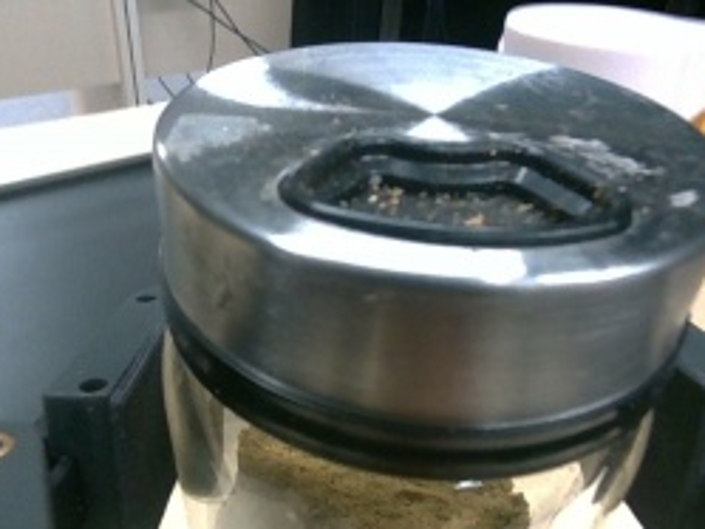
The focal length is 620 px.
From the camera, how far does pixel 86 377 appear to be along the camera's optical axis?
72mm

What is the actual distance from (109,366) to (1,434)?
0.045 ft

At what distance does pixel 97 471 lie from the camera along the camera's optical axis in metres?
0.070

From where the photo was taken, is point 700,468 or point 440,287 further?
point 700,468

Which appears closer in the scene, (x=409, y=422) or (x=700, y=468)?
(x=409, y=422)

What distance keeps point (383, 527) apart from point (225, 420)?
0.019 metres

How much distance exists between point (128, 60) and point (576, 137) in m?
1.541

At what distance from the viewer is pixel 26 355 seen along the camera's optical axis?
23.0 centimetres

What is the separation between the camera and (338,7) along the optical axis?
4.727 ft

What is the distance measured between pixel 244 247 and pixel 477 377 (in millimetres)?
22

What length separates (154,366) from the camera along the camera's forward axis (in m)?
0.078

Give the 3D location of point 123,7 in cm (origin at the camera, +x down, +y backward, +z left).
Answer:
(-58.4, -137.9, 52.0)

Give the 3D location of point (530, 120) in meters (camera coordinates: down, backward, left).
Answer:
(-0.016, -0.069, -0.020)

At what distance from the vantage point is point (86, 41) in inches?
53.60

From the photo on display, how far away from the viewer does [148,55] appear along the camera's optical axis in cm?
146.1

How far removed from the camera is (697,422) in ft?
0.241

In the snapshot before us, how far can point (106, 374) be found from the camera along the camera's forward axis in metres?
0.072

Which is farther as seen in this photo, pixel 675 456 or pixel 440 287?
pixel 675 456

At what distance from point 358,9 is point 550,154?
4.690 feet

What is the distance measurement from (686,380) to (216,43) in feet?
5.359

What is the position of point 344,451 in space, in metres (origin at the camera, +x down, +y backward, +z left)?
(0.017, -0.056, 0.001)
